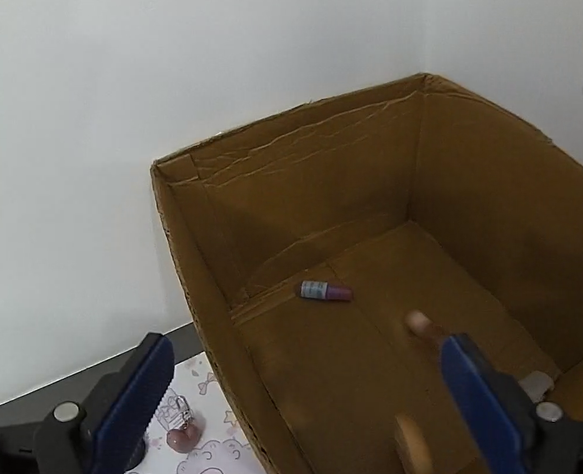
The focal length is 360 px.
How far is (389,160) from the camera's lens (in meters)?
0.36

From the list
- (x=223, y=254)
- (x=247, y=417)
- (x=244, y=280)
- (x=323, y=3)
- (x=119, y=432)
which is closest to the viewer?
(x=119, y=432)

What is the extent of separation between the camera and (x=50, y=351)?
0.33m

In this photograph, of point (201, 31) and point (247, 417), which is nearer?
point (247, 417)

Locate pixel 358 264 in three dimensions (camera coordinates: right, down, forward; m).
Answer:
(0.078, 0.032, 0.416)

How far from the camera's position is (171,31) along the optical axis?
201 millimetres

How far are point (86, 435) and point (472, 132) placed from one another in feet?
1.11

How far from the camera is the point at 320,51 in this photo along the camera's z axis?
25.8cm

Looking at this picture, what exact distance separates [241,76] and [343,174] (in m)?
0.15

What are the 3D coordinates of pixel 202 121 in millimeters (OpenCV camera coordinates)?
(-67, -86, 257)

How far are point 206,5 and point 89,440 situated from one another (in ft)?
0.79

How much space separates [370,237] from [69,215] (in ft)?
1.09

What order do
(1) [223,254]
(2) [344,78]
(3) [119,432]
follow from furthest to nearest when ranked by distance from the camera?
(1) [223,254]
(2) [344,78]
(3) [119,432]

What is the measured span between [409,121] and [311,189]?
0.12 meters

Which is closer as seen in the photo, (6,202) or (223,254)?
(6,202)

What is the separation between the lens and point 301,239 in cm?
38.8

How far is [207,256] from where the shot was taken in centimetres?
33.6

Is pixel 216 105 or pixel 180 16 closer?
pixel 180 16

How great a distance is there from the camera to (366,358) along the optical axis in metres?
0.34

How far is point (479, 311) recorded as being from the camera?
0.35 m

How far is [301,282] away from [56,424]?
0.33 meters

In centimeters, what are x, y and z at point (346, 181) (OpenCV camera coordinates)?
(5.5, -5.6, 35.8)

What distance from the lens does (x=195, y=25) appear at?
20.4cm
